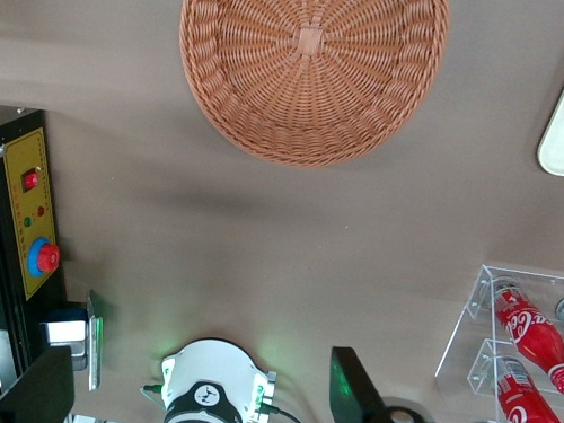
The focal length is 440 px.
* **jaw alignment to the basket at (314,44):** Right 10.5 cm, then up 19.1 cm
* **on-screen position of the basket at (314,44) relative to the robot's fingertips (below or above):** Above
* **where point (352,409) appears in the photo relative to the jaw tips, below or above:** Below
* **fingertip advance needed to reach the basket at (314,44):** 39.1 cm
